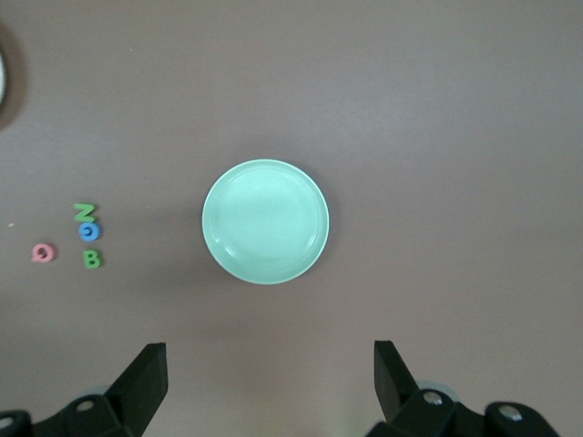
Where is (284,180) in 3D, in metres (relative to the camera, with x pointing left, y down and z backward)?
(0.014, -0.062, -0.556)

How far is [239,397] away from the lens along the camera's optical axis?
0.631 m

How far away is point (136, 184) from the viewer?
56.8 centimetres

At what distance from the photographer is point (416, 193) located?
0.560m

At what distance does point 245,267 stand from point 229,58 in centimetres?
32.5

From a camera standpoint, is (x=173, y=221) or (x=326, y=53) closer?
(x=326, y=53)

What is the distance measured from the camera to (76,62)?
1.766 feet

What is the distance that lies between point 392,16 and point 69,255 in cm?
64.1

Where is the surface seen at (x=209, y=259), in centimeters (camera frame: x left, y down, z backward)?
(14.1, 6.7, -58.7)

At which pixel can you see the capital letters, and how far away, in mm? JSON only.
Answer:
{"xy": [88, 234], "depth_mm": 581}

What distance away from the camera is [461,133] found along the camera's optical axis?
1.779 feet

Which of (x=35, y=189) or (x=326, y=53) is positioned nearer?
(x=326, y=53)

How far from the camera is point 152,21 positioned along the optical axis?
52.6cm

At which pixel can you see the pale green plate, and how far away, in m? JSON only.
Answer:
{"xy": [265, 221], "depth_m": 0.569}

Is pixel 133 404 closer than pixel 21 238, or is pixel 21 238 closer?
pixel 133 404

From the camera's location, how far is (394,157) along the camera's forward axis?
0.551 m

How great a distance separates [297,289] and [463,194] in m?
0.309

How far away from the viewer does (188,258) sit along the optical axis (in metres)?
0.588

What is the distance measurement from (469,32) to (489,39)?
3.2 centimetres
